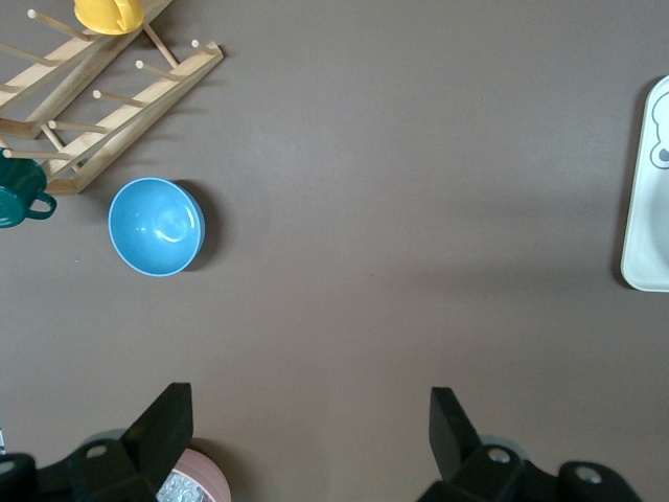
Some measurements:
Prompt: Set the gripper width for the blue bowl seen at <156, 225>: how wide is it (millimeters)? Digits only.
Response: 132

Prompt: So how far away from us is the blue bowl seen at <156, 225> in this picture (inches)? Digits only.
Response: 23.0

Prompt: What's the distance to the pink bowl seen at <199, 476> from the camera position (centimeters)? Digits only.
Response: 58.1

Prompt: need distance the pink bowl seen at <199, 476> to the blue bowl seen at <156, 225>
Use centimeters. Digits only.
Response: 36.8

